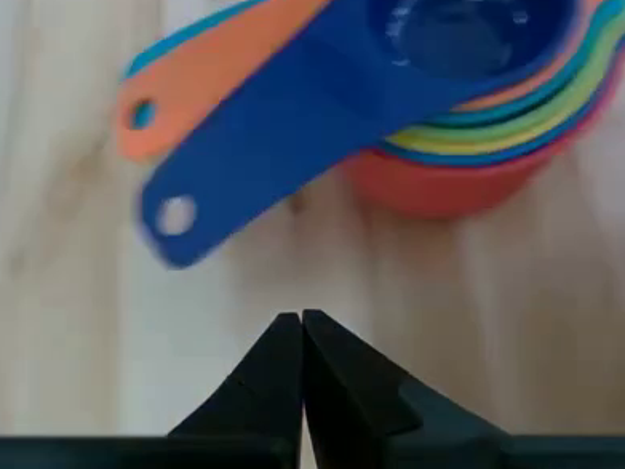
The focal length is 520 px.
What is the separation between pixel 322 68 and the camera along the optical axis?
13.6cm

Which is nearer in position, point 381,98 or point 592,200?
point 381,98

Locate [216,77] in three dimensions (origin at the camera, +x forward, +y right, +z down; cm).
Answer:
(14.3, -2.7, -4.4)

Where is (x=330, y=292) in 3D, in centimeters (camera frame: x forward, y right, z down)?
(18.8, 0.6, 2.1)

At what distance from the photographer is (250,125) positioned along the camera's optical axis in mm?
137

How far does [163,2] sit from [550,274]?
7.77 inches

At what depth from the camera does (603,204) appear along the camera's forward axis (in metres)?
0.190

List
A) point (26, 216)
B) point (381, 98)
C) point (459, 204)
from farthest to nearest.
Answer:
1. point (26, 216)
2. point (459, 204)
3. point (381, 98)

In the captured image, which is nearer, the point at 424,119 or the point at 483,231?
the point at 424,119

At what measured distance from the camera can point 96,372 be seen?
18.5 cm

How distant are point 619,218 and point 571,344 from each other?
0.047m

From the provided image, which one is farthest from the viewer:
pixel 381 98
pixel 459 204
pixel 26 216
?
pixel 26 216

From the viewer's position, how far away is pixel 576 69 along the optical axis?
0.456 ft

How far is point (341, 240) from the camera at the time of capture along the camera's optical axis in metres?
0.193

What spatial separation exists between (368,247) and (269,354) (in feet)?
0.374

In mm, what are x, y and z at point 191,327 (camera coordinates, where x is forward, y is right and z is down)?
(187, -45, 34)

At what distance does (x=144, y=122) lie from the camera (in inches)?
5.94

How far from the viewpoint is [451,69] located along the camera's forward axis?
144 mm

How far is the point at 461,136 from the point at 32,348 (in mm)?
170

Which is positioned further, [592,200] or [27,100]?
[27,100]

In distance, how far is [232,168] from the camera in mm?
136

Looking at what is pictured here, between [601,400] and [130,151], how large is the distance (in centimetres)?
16.5

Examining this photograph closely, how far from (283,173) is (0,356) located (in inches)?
5.60
